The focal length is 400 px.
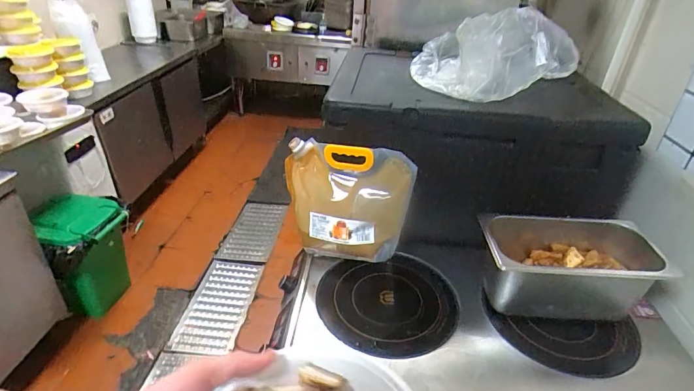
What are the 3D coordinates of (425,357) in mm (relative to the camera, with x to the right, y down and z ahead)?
(220, 453, 1122)

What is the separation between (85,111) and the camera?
1.839 m

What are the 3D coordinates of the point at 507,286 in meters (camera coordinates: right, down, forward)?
(0.293, 0.167, 0.735)

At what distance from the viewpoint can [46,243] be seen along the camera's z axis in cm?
161.3

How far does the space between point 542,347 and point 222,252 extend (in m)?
1.976

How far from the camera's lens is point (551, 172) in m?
0.853

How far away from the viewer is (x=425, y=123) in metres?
0.858

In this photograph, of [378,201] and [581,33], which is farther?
[581,33]

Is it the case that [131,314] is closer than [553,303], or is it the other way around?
[553,303]

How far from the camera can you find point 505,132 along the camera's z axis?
839mm

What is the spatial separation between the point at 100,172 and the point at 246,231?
89.4 centimetres

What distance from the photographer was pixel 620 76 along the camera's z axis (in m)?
1.044

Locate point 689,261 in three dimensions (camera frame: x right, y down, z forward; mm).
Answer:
(659, 126, 773)

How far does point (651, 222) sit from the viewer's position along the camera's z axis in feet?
2.861

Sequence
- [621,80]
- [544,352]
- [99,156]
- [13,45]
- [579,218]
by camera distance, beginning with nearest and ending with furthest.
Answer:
[544,352] → [579,218] → [621,80] → [13,45] → [99,156]

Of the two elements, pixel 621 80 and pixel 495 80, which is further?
pixel 621 80

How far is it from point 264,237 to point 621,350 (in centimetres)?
208.0

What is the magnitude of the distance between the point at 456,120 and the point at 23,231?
5.064 feet

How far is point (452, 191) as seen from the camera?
92.6 cm

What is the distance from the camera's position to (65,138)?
1925 millimetres

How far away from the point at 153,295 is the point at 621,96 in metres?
2.098

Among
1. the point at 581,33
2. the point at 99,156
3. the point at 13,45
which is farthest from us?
the point at 99,156

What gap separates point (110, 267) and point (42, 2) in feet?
4.801
